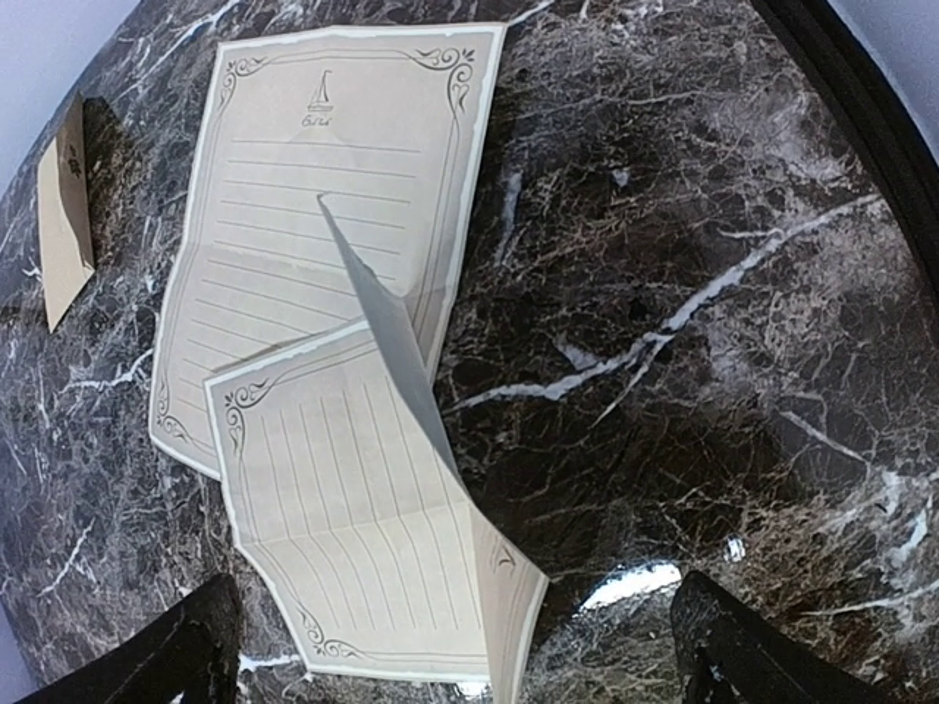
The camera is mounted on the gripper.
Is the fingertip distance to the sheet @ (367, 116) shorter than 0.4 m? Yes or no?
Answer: yes
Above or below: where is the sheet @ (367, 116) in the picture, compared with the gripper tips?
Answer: above
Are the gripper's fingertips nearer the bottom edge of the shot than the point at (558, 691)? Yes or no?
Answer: no
